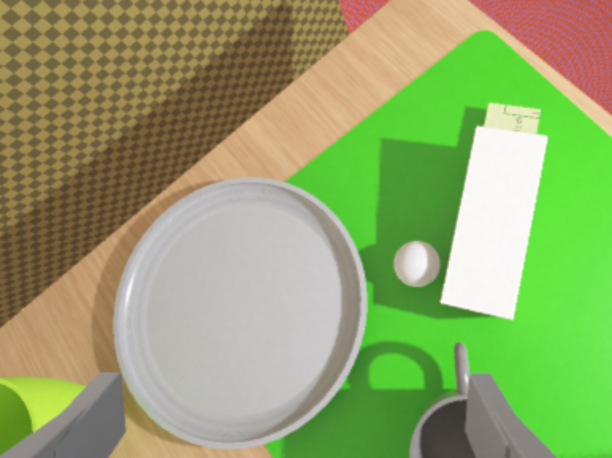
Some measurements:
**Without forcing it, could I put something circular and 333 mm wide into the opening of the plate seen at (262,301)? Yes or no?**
No

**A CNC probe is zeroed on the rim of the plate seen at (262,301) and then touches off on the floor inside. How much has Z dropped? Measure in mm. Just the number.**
15

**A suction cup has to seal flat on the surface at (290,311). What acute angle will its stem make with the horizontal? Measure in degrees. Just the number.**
90

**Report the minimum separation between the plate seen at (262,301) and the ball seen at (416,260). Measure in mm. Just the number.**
27

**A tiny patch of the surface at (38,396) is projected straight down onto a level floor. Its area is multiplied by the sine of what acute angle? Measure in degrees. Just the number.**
1

